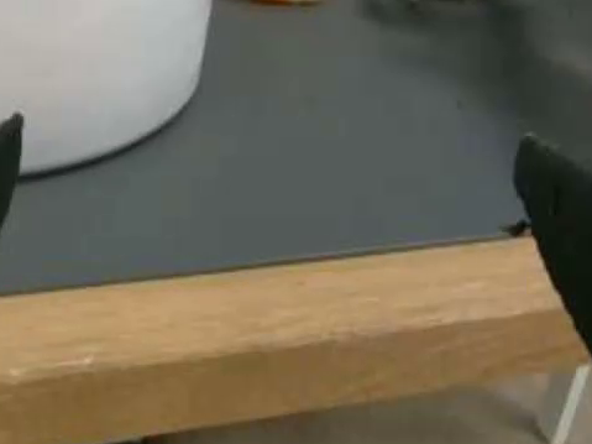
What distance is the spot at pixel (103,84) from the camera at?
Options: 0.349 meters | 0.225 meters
0.225 meters
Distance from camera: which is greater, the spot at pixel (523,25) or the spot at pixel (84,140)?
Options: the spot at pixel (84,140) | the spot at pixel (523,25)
the spot at pixel (523,25)
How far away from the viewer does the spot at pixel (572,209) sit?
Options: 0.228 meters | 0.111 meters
0.111 meters
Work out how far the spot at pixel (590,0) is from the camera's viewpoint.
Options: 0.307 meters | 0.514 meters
0.514 meters
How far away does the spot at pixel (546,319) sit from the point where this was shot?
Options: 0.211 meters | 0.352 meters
0.211 meters
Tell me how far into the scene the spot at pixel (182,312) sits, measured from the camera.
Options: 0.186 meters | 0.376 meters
0.186 meters
